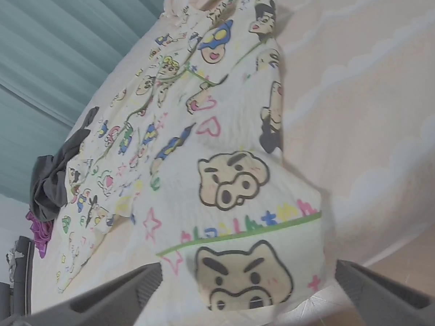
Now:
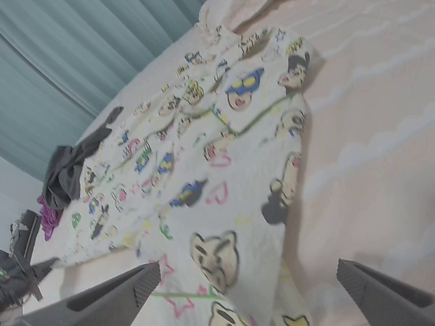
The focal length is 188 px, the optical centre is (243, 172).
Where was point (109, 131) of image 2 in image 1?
[88, 131]
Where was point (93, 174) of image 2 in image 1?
[77, 173]
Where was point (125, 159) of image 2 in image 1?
[107, 148]
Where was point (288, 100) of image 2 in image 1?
[263, 45]
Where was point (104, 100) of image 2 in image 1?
[78, 108]
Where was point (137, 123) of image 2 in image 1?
[115, 112]
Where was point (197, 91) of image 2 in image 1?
[172, 65]
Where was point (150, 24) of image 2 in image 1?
[115, 24]
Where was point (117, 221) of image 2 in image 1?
[107, 204]
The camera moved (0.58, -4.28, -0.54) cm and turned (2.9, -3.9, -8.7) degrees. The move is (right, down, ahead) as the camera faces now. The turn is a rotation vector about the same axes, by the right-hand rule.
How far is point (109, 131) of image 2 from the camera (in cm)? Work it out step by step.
Match in image 1: (88, 131)
Lens distortion: too large to triangulate
Estimated depth ≈ 59.2 cm
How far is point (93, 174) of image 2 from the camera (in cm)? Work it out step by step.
Match in image 1: (77, 173)
Lens distortion: too large to triangulate
Estimated depth ≈ 38.7 cm
